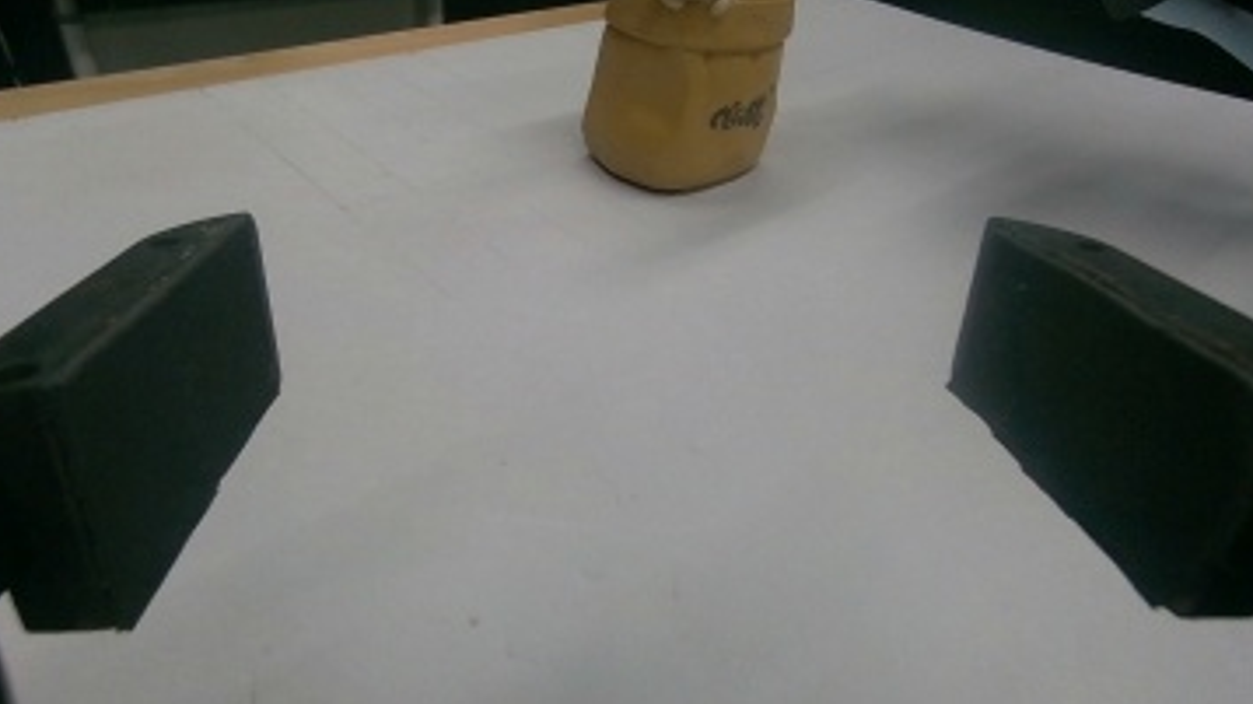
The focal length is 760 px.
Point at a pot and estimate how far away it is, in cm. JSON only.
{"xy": [684, 75], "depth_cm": 29.0}
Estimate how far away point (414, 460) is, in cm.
18.8
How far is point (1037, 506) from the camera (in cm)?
19.1
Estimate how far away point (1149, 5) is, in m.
0.272
